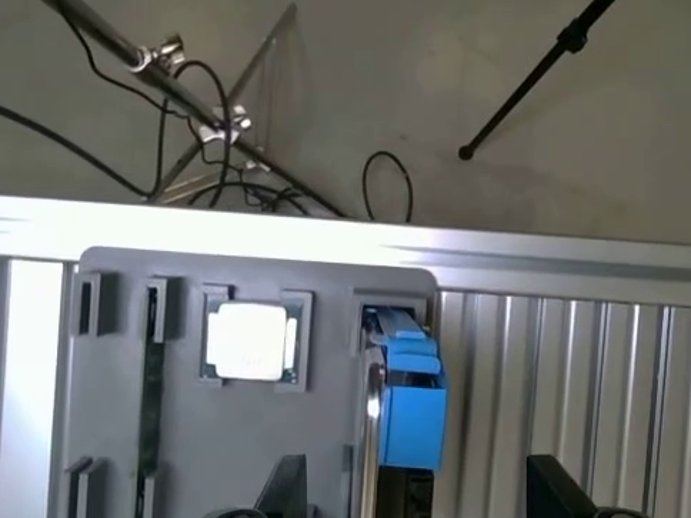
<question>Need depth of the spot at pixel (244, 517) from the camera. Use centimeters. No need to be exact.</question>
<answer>10</answer>
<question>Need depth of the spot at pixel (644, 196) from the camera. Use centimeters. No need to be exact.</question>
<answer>116</answer>
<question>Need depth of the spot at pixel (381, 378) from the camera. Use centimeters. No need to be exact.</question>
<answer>18</answer>
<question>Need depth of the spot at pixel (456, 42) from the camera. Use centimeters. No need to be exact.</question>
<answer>117</answer>
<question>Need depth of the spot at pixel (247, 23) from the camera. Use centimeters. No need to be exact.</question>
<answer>118</answer>
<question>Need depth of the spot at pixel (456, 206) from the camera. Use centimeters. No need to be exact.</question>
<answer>117</answer>
